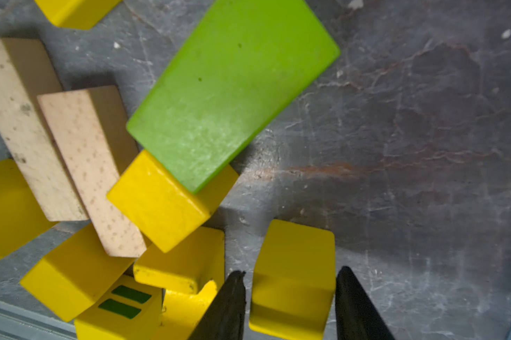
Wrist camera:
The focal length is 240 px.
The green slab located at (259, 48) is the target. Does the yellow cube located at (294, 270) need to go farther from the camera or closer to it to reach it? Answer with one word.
closer
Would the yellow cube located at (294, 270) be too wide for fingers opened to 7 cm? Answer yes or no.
no
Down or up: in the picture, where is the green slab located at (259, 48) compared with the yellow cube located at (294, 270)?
up
